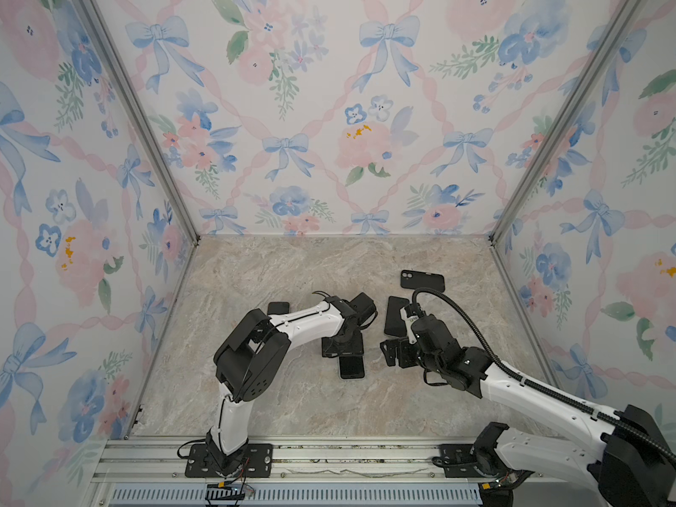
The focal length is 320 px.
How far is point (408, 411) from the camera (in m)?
0.838
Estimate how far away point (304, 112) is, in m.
0.907
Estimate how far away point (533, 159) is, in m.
1.002
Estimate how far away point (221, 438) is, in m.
0.613
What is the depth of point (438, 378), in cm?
89.1
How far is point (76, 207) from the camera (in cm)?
66.8
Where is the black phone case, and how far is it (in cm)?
(435, 282), 110.3 cm
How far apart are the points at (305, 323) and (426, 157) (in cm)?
72.9
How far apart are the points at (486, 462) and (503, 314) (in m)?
0.505
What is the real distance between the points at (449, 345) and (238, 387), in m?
0.411
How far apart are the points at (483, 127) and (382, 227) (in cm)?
47.2
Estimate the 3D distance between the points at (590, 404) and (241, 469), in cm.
70.3
